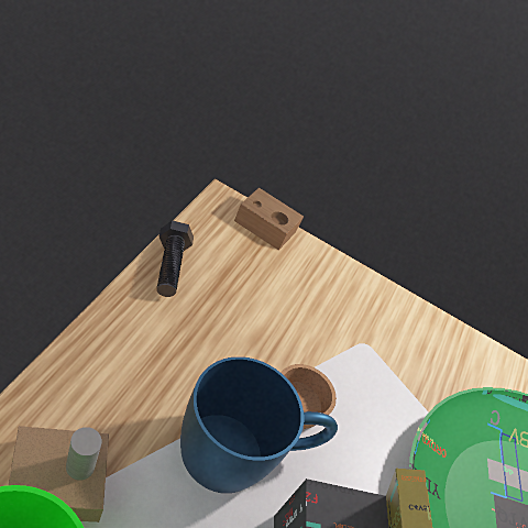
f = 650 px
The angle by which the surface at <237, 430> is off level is 0°.
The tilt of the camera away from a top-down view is 46°.
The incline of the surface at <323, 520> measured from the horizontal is 0°.
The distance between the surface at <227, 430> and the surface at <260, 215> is 25 cm.
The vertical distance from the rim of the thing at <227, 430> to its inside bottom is 8 cm.
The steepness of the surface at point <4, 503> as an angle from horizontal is 89°.
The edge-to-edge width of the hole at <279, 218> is 2 cm.
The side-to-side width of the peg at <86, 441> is 2 cm.
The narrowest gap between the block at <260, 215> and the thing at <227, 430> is 22 cm.
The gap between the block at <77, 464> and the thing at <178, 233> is 16 cm.
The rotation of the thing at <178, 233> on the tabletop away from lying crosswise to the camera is 88°.
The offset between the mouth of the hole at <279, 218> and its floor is 1 cm.
